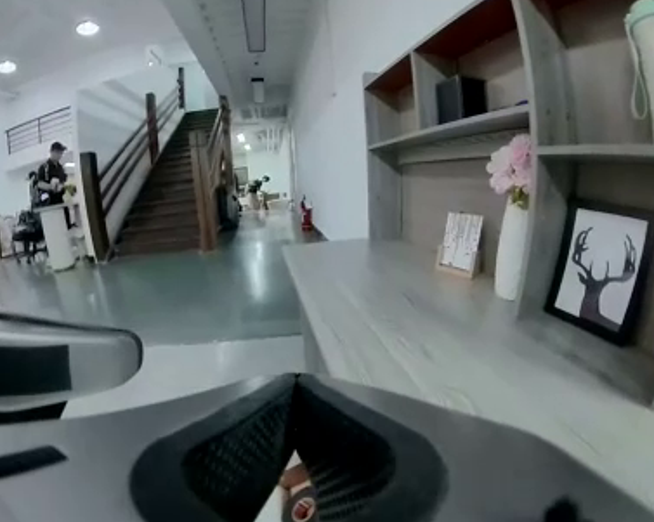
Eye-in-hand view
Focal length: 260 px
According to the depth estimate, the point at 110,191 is 2.62m from the camera.
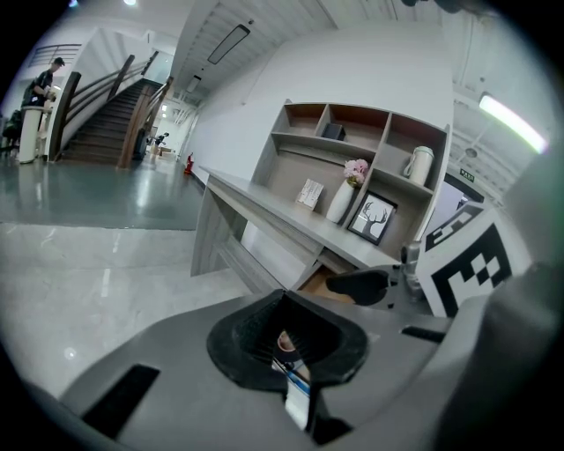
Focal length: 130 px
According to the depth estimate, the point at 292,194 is 0.79m from the camera.
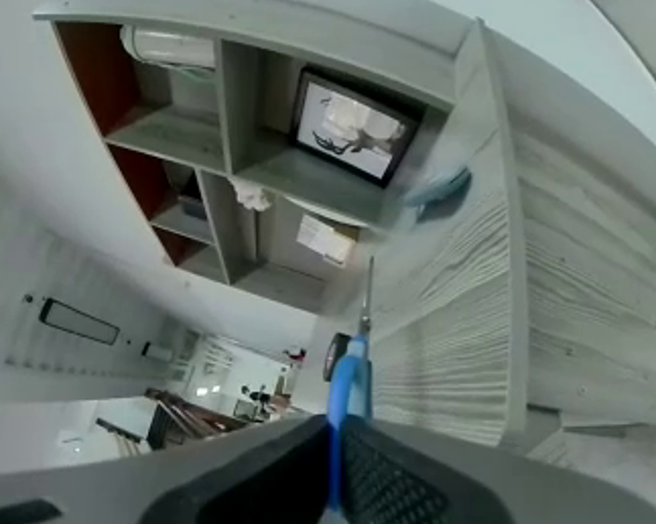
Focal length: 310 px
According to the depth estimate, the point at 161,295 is 2.78m from the camera.
